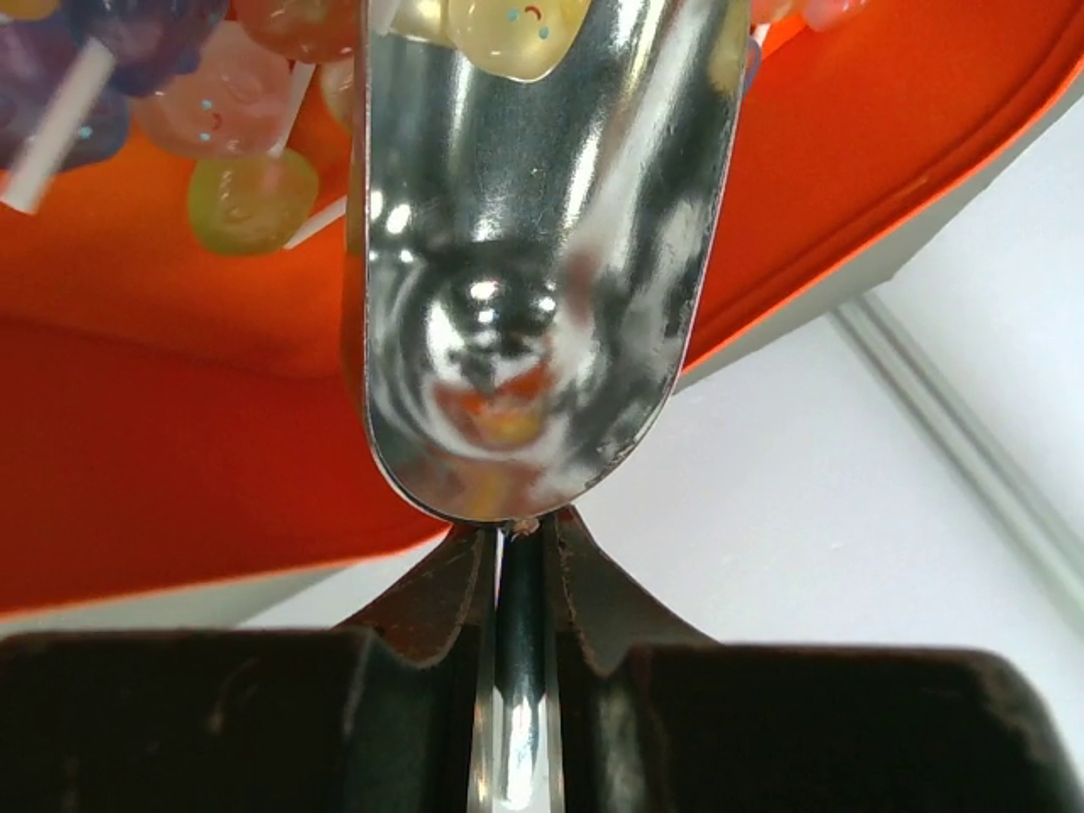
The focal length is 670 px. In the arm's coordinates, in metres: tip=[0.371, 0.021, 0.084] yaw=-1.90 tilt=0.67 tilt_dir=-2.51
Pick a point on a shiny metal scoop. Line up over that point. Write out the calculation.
Shiny metal scoop: at (539, 215)
Where the gripper would land: (384, 282)
Error right in the image: about 0.019 m
Error up in the image: about 0.061 m
Image right, in the arm's axes = (cos(yaw), sin(yaw)) = (cos(-1.90), sin(-1.90)) = (-0.323, -0.946)
Image up, in the arm's axes = (-sin(yaw), cos(yaw)) = (0.946, -0.323)
Move = error right * image right + error up * image up = 0.019 * (-0.323, -0.946) + 0.061 * (0.946, -0.323) = (0.052, -0.038) m
Goal = tip + move = (0.371, 0.021) + (0.052, -0.038) = (0.423, -0.017) m
Length of the move = sqrt(0.052^2 + (-0.038)^2) = 0.064 m
Lined up to begin with (within 0.02 m)? 0.064 >= 0.02, so no
